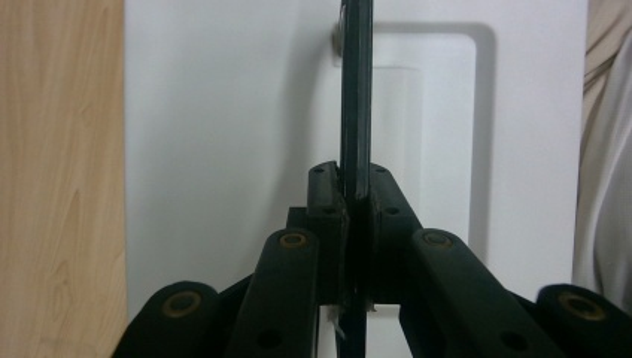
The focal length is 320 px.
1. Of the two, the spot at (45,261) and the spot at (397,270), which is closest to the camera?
The spot at (397,270).
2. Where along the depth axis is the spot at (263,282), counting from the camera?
6.1 cm.
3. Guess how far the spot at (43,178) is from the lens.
31.4 cm.
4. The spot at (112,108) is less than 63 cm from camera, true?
Yep.
